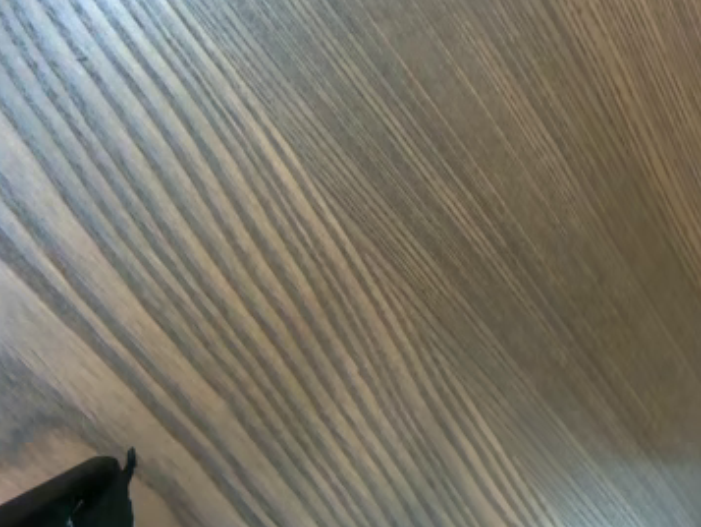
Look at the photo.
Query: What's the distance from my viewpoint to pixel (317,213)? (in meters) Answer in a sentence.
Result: Its depth is about 0.233 m.
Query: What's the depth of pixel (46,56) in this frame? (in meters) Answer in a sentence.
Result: I'd say 0.206 m.
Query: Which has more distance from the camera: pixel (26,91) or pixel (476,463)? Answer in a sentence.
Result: That would be pixel (476,463).
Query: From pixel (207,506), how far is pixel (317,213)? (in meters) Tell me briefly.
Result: About 0.114 m.
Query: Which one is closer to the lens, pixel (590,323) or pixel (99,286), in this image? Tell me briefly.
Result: Closer: pixel (99,286)
